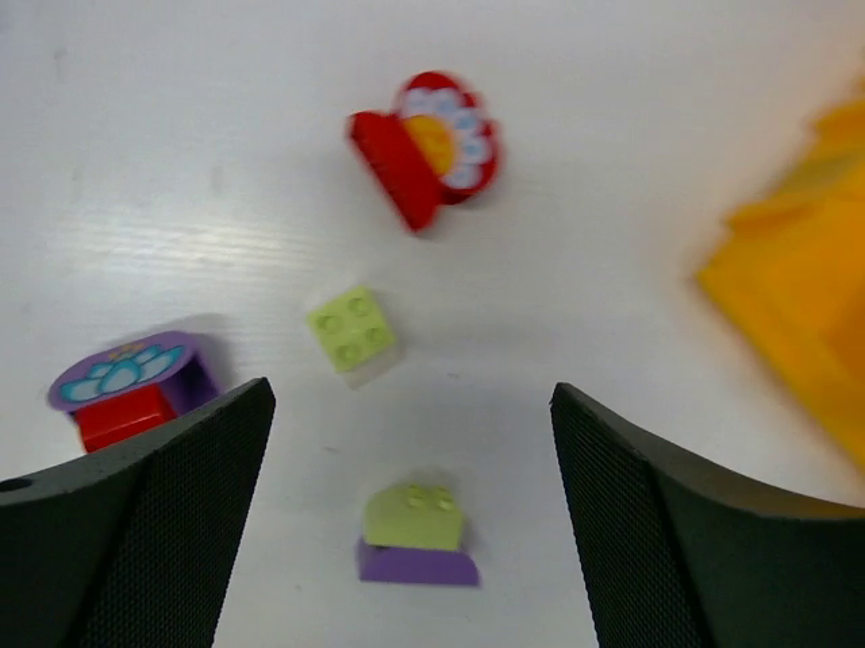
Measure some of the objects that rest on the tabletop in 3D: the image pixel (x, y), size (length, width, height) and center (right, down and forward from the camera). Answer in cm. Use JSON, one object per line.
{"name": "green toy block", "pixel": [404, 516], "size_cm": [4.8, 2.7, 3.2], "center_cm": [-1.2, 9.9, 27.9]}
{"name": "green and purple block", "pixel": [414, 533], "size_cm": [6.1, 4.5, 3.2], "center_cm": [-0.7, 10.8, 28.0]}

